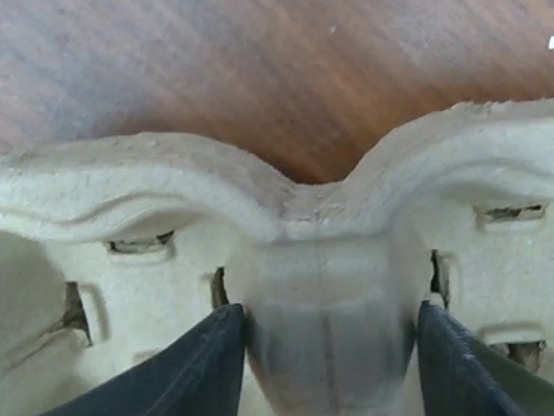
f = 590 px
In this picture, how far from the camera is the spot at (458, 374)? 0.094 metres
From where the camera sits, does the spot at (433, 379) lie nearer than the spot at (406, 272)? yes
At what distance from the camera does the spot at (68, 212) appear? 0.132 metres
Distance of the spot at (68, 332) from the lens? 0.176 metres
how far away is the spot at (502, 50) from the camera in this shot 0.181 metres
In this image, is the spot at (505, 227) over 0.22 metres away from the camera? no
Not the pixel distance, the real one: how far is the spot at (68, 212) from the spot at (505, 227)? 0.114 metres
